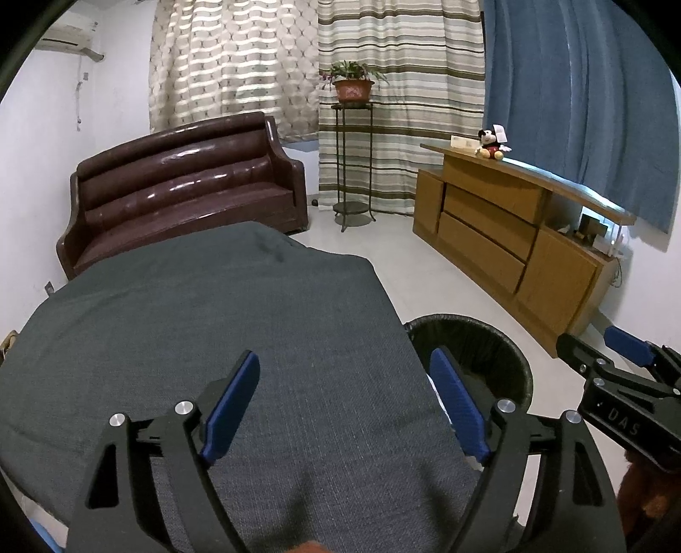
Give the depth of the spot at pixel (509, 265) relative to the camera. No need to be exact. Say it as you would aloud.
One thousand forty-six millimetres.
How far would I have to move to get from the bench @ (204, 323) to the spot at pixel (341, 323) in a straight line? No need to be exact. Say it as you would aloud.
One hundred sixty-five millimetres.
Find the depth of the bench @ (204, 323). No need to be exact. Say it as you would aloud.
Two hundred eighty-two millimetres.
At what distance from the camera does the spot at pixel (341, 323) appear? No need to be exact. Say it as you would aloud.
Two hundred eighty-four millimetres.
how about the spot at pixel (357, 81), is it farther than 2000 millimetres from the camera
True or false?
False.
